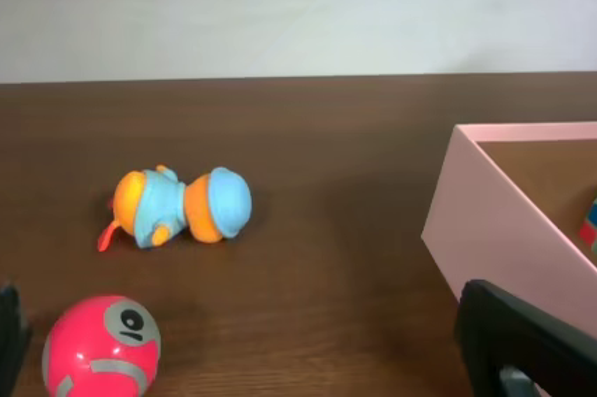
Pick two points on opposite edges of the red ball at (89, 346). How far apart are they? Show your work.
Physical size ≈ 5.6 cm
Opposite edges: (44, 346), (160, 346)
Size in the image = 160 − 44 = 116 px
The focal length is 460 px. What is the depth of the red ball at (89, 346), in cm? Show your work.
Depth = focal length × physical size / size in the image = 460 × 5.6 / 116 = 22.2 cm
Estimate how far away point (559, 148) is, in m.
0.328
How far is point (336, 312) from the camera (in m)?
0.299
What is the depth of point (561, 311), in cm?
20.3
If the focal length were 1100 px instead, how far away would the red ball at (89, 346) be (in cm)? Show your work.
Depth = focal length × physical size / size in the image = 1100 × 5.6 / 116 = 53.1 cm
